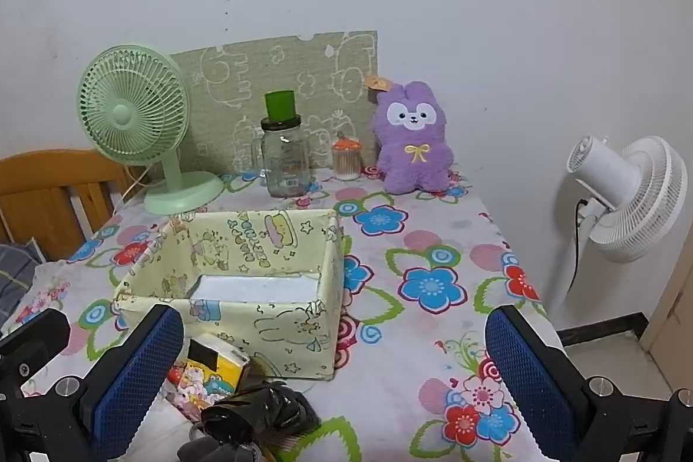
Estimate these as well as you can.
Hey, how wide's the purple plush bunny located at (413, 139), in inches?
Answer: 5.0 inches.
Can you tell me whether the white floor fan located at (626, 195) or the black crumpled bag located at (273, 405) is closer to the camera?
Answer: The black crumpled bag.
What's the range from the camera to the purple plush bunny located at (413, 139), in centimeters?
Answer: 61.8 centimeters.
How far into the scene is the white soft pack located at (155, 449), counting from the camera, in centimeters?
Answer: 19.7 centimeters.
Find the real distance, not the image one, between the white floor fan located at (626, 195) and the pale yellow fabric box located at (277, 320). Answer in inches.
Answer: 27.7 inches.
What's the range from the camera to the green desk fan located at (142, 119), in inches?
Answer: 20.3 inches.
